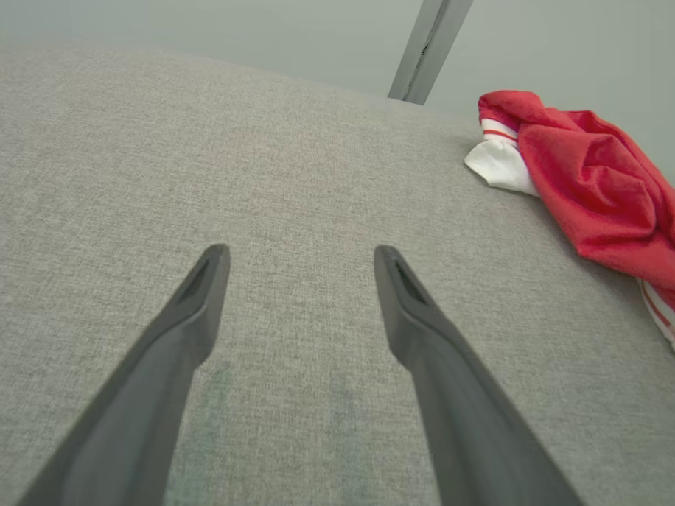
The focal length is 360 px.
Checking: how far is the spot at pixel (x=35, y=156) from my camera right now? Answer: That's 18.0 centimetres.
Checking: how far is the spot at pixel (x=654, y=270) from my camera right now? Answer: That's 21.6 centimetres.
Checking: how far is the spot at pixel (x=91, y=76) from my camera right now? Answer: That's 25.5 centimetres.
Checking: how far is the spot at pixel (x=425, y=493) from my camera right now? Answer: That's 13.6 centimetres.
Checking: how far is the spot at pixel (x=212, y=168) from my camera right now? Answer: That's 21.2 centimetres.
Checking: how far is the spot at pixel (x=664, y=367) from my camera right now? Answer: That's 20.6 centimetres.
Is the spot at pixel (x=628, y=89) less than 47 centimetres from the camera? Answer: no
